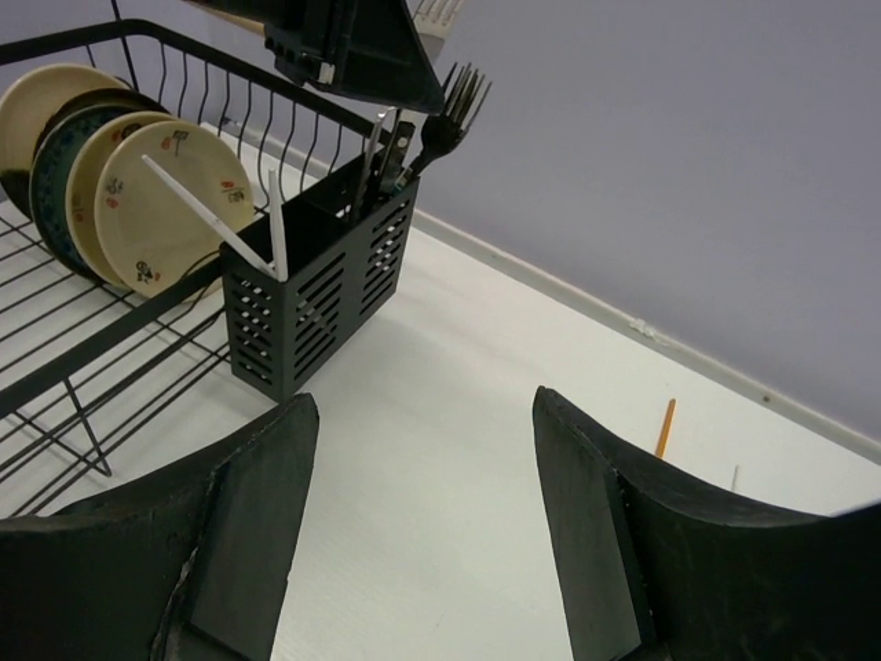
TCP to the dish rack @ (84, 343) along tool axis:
85 millimetres
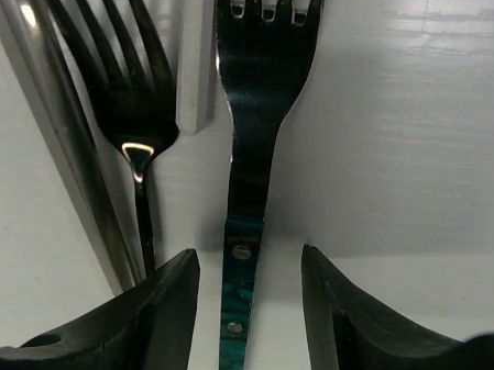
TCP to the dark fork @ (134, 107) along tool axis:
14 millimetres
